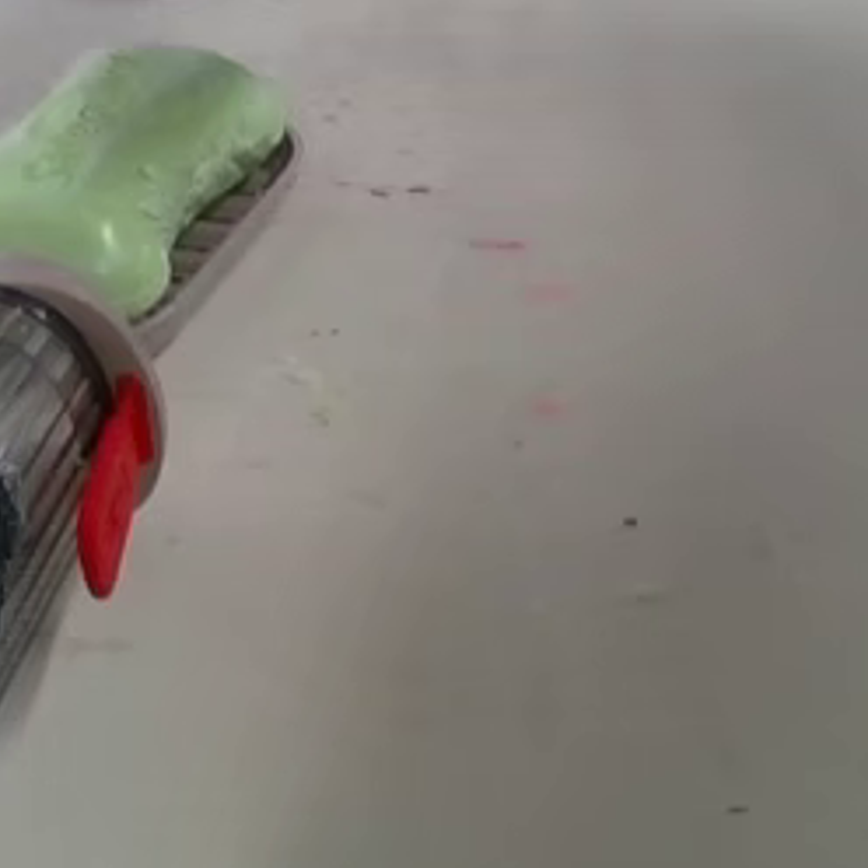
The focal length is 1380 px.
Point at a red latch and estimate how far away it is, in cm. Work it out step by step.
Pixel: (117, 488)
Edge pixels: (86, 583), (142, 384)
Apparent size = √((142 - 86)² + (583 - 384)²) = 207 px
Physical size ≈ 2.8 cm
Distance from the camera = focal length × physical size / apparent size = 1380 × 2.8 / 207 = 18.7 cm
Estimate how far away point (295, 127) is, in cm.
30.8
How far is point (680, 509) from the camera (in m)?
0.20
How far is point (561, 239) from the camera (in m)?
0.26
